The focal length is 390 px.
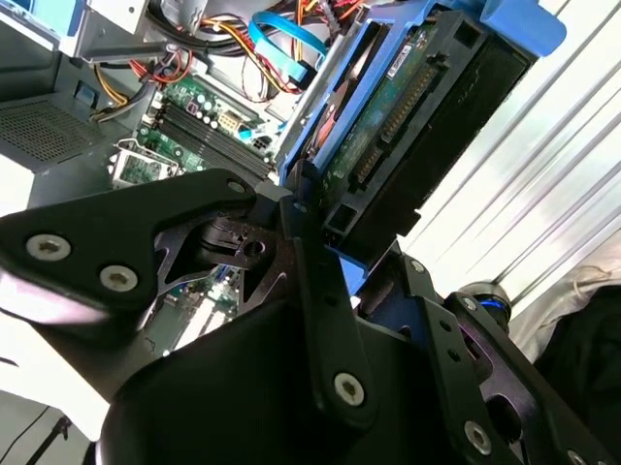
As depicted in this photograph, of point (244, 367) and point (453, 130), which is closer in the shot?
point (244, 367)

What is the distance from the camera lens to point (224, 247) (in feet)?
0.361

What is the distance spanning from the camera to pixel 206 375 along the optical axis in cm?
6.3

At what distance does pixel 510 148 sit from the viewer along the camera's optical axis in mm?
404

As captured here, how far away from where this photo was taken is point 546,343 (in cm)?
73.0

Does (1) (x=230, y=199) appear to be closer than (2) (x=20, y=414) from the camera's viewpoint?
Yes

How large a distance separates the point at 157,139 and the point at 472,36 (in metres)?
0.398

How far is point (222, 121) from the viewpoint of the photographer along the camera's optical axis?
1.321 ft

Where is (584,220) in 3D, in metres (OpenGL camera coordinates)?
(0.309, 0.011, -0.426)

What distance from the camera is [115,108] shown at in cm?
40.3

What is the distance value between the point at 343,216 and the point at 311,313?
2.06 inches

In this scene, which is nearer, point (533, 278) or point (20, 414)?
point (533, 278)

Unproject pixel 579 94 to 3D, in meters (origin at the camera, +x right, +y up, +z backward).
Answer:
(0.266, 0.134, -0.373)

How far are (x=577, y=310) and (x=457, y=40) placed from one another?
781 millimetres

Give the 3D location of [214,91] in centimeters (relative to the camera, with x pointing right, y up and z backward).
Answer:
(-10.0, 14.7, -40.5)

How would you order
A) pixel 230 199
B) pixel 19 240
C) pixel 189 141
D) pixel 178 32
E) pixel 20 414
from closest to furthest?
pixel 19 240, pixel 230 199, pixel 178 32, pixel 189 141, pixel 20 414

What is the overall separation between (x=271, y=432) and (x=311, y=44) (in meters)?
0.278

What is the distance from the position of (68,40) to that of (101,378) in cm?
27.3

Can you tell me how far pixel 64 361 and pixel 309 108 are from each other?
0.233 metres

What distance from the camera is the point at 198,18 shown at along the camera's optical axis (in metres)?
0.331

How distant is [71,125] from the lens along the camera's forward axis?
38.6 centimetres

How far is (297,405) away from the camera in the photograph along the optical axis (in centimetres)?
6.5

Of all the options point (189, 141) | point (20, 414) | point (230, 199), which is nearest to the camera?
point (230, 199)
